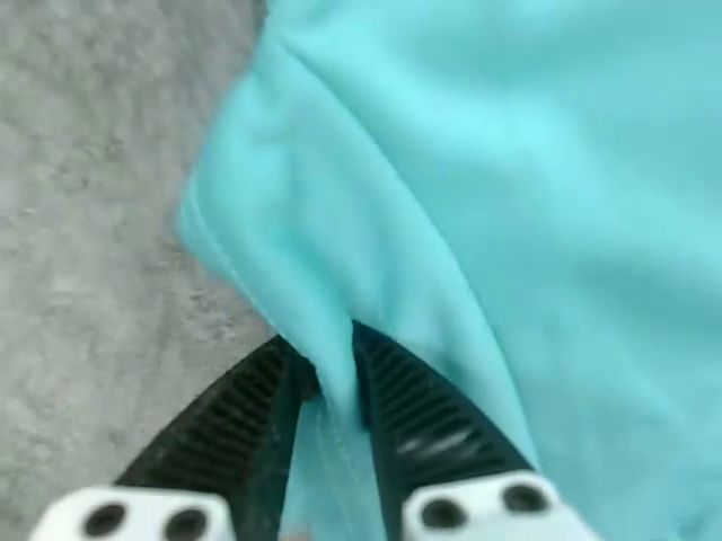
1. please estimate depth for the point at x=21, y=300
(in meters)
0.122 m.
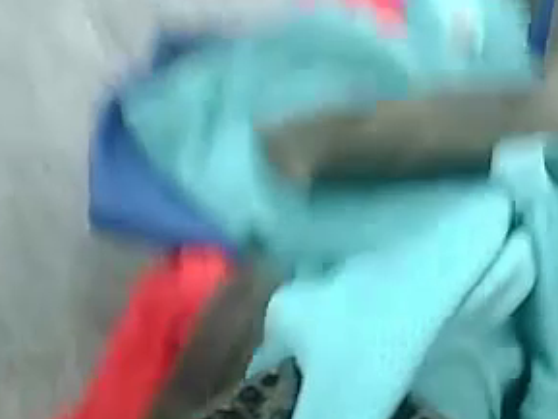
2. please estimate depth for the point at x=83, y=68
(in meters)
0.385 m.
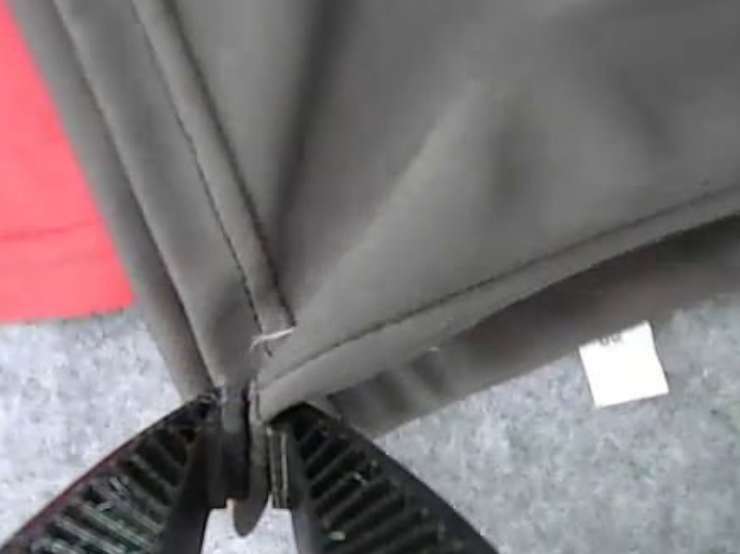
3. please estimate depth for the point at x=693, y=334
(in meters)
0.175 m.
